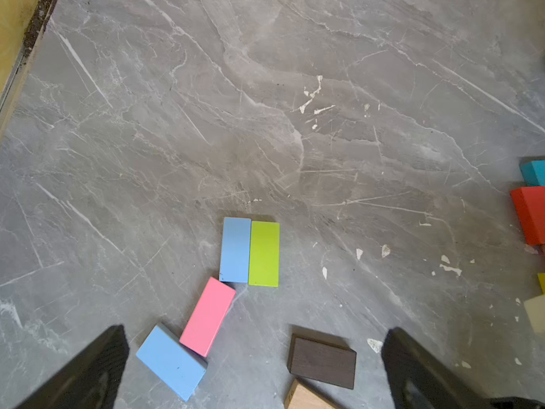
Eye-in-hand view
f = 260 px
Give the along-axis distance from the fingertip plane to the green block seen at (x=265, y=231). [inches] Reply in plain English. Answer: Measured along the approach axis, the fingertips are short of the green block seen at (x=265, y=231) by 6.5 inches.
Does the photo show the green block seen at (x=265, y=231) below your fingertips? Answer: No.
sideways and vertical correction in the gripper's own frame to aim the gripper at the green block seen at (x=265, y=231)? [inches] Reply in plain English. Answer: To center the green block seen at (x=265, y=231) on the tool axis, the gripper moves 0.6 inches to the right and 2.8 inches down.
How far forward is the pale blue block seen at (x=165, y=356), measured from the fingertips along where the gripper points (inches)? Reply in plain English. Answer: Projected onto the approach axis, the distance from the fingertips to the pale blue block seen at (x=165, y=356) comes to 3.5 inches.
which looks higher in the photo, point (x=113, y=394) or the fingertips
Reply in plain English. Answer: In the photo, the fingertips appear higher than point (x=113, y=394).
